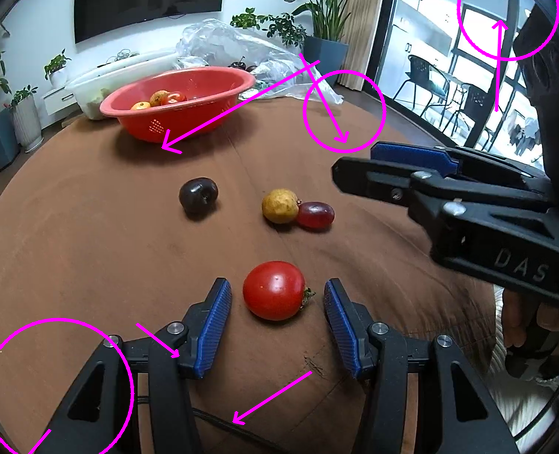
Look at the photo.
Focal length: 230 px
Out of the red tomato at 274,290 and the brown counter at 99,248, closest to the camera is the red tomato.
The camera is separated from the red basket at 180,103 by 166 millimetres.
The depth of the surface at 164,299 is 119 millimetres.
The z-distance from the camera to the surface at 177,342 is 68 millimetres.
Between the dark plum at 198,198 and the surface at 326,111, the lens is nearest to the dark plum at 198,198.
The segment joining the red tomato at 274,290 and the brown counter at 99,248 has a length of 135 millimetres.
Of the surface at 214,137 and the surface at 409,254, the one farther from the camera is the surface at 214,137.
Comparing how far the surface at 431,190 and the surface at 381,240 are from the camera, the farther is the surface at 381,240.
